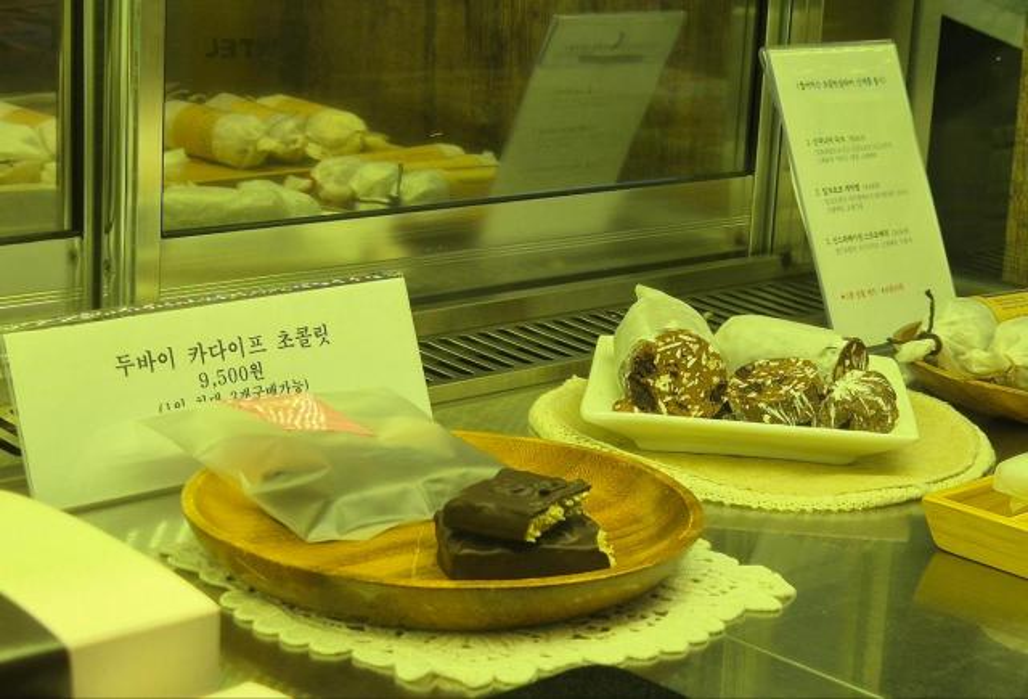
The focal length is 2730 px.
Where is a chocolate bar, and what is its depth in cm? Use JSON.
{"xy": [524, 555], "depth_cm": 119.1}
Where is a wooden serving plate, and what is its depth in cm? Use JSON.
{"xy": [413, 568], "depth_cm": 124.3}
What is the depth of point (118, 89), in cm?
154.0
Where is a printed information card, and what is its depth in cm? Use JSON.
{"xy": [861, 183], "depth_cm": 172.8}
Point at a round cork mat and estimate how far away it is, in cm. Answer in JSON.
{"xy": [789, 478], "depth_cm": 142.8}
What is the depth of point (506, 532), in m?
1.19
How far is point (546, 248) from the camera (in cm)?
184.9
